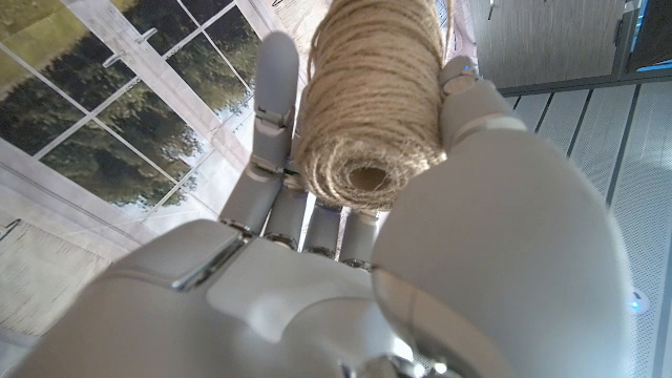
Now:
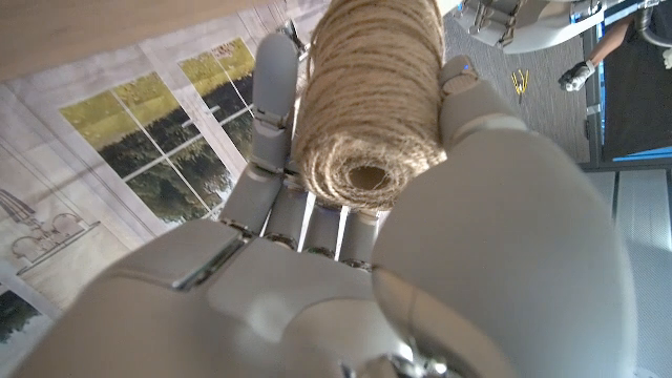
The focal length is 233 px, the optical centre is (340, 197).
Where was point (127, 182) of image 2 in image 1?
[42, 160]
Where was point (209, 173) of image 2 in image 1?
[164, 134]
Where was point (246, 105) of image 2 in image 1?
[198, 27]
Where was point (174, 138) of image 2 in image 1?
[97, 85]
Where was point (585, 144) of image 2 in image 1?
[611, 52]
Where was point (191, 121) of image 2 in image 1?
[116, 56]
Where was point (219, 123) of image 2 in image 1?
[162, 56]
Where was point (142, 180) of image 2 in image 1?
[65, 154]
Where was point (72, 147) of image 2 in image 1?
out of view
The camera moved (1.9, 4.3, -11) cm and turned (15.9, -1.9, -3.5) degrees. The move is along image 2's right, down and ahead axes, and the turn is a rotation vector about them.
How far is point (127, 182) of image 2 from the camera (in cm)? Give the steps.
In image 1: (42, 160)
Lens distortion: small
With the camera's turn undone = (42, 160) rotated by (-15.9, 1.9, 3.5) degrees = (66, 208)
Shift in x = 66 - 127 = -61 px
Pixels from centre = 66 - 340 = -274 px
Depth = (focal length * move right - pixels from centre * move ahead) / shift = (233 * 1.9 - (-274) * (-11)) / (-61) = (442.7 - 3014) / (-61) = -2571.3 / (-61) = 42.2 cm
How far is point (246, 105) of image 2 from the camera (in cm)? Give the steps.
In image 1: (198, 27)
Lens distortion: small, but non-square pixels can throw off triangulation
Estimated depth ~ 53.7 cm
